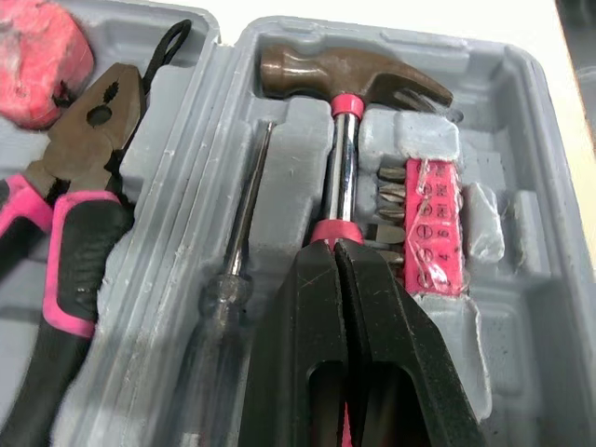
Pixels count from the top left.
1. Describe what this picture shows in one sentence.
A robot's black gripper reaches over an open grey plastic tool case holding hand tools and a set of screwdriver bits, some with pink parts.
2. distance camera the pliers near column 85, row 186
Roughly 116 millimeters from the viewpoint.
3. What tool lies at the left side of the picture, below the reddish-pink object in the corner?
A pair of pliers
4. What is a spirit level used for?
It is used to check whether a surface is perfectly horizontal or vertical.
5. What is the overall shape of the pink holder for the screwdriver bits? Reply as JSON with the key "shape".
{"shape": "rectangular"}
